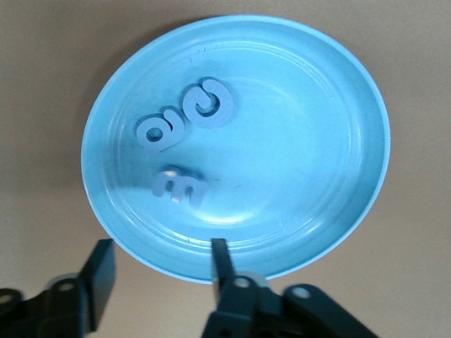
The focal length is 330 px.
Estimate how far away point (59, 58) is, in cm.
20.4
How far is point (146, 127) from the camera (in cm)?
21.2
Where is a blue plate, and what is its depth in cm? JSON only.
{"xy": [279, 177], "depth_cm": 23.4}
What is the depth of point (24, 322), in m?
0.10
